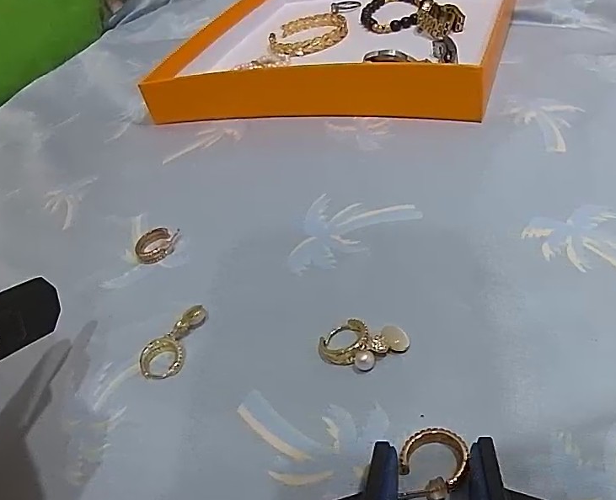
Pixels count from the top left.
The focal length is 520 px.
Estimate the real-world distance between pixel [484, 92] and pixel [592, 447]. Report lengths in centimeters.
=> roughly 17.5 centimeters
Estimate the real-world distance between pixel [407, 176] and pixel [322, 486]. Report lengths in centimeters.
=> roughly 13.5 centimeters
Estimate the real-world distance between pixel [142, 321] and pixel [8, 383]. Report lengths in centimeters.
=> roughly 6.7 centimeters
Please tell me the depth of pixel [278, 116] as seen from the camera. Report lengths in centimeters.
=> It's about 28.4 centimeters away.
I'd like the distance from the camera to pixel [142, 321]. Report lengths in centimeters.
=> 18.6 centimeters.
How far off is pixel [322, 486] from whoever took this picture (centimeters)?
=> Depth: 12.3 centimeters.
